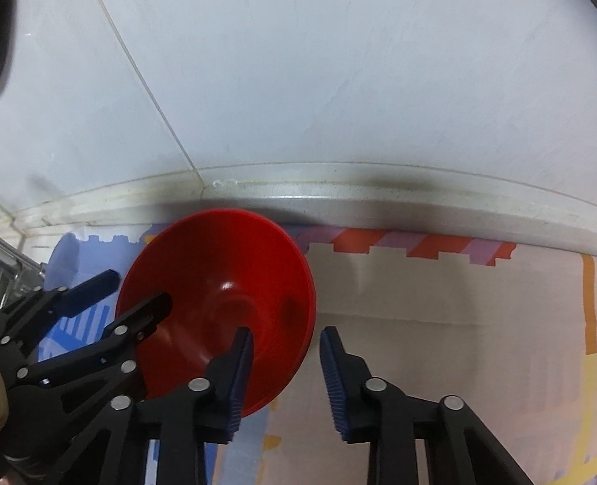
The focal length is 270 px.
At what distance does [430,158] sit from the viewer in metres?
0.145

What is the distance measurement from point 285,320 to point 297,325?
0.016 m

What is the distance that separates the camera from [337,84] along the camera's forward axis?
0.116 m

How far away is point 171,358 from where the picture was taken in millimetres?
141

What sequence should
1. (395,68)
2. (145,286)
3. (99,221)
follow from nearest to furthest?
(395,68) < (145,286) < (99,221)

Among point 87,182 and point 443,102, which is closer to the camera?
point 443,102

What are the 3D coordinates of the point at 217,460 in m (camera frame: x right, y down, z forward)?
(-0.053, 0.146, 0.128)

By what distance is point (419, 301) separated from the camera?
0.527 feet

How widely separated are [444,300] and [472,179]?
0.274ft

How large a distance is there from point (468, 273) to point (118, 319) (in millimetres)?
222

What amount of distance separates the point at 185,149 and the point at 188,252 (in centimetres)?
7.1

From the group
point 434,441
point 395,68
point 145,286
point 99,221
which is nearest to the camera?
point 434,441

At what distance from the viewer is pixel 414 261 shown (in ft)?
0.562

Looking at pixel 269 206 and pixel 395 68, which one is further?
pixel 269 206

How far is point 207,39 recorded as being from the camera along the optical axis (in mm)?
96

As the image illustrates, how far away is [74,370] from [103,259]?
18.4 centimetres

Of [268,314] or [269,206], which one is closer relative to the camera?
[268,314]

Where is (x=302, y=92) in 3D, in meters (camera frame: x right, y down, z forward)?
(0.003, -0.078, 0.122)

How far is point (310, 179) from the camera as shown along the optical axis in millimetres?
177

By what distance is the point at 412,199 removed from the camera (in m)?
0.164

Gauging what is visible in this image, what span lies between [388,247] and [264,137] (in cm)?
11.0

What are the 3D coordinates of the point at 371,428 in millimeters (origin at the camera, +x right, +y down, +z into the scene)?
(22, 54, 63)

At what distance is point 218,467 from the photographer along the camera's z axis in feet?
0.412
